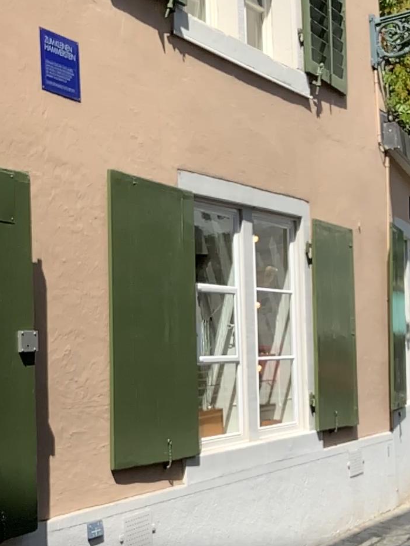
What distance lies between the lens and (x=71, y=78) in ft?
14.7

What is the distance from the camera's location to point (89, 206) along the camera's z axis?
4.54 meters

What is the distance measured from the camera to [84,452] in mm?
4383

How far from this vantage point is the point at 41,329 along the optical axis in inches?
163

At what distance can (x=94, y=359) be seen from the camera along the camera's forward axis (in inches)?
176

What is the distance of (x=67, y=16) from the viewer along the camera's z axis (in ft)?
14.9

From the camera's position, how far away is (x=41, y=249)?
165 inches

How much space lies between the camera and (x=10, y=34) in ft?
13.6
